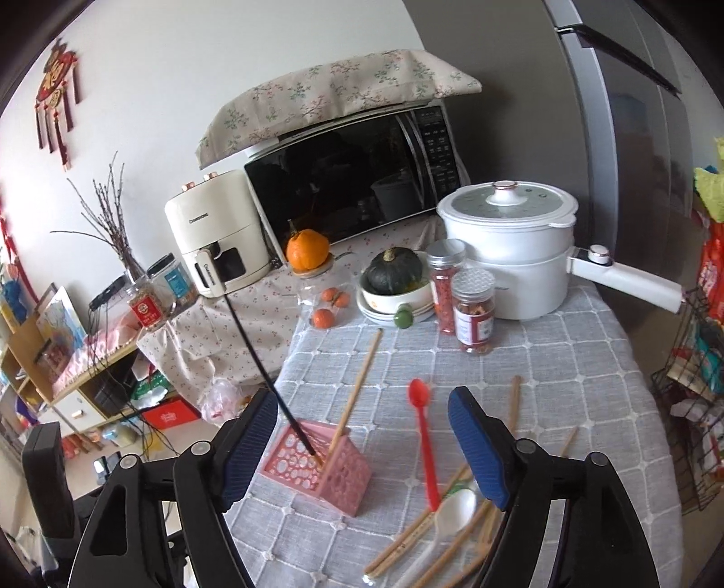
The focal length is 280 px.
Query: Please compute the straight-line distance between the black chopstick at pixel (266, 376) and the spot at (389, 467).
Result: 17.7 cm
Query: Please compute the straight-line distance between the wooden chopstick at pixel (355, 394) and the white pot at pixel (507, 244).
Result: 29.4 cm
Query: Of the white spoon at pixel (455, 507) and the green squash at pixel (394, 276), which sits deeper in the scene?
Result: the green squash
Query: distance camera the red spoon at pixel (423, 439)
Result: 30.1 cm
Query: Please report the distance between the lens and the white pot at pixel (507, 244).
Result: 32.0 cm
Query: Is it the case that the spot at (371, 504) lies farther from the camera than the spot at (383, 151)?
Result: no
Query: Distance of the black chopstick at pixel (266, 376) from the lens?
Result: 25.6 cm
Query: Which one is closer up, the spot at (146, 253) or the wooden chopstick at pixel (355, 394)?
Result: the wooden chopstick at pixel (355, 394)
